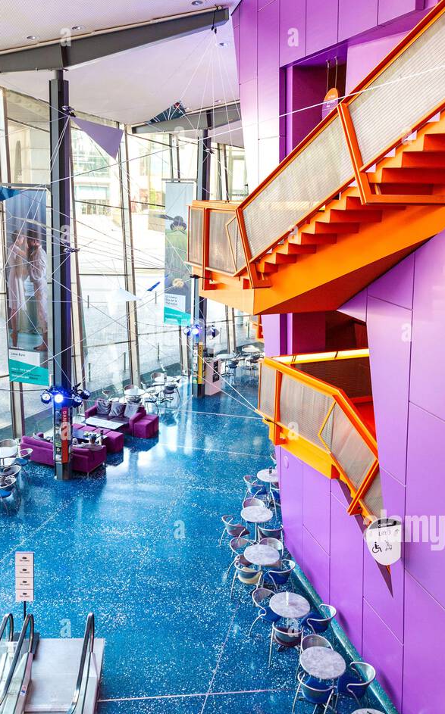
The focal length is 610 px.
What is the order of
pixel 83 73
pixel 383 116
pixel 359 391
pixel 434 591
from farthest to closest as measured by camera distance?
pixel 83 73 → pixel 359 391 → pixel 434 591 → pixel 383 116

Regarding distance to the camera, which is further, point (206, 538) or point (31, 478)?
point (31, 478)

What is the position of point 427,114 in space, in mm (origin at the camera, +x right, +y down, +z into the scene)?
(1248, -1487, 3895)

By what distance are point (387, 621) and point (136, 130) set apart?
1584 cm

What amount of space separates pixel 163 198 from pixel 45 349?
8095 mm

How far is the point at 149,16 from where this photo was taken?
1085 centimetres

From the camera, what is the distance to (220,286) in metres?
8.49

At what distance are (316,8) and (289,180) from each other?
3.25 metres

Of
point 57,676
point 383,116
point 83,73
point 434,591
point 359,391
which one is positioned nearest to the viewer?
point 383,116

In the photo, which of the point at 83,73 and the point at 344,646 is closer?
the point at 344,646

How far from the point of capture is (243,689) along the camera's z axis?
7039 mm

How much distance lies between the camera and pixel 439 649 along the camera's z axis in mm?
5721

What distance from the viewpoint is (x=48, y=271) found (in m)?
12.3

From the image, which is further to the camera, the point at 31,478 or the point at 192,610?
the point at 31,478

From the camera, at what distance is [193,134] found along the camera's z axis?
62.2ft

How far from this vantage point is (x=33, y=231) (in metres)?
12.6

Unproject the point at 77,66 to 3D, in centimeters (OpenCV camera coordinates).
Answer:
(-277, -556, 1167)

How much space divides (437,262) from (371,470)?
2.33m

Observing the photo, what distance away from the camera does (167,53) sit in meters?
12.2

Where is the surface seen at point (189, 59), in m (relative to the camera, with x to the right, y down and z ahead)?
(-0.72, -6.26, 13.01)

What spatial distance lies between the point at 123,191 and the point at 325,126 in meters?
13.0

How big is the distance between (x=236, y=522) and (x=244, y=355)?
11259mm

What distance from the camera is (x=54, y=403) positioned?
485 inches
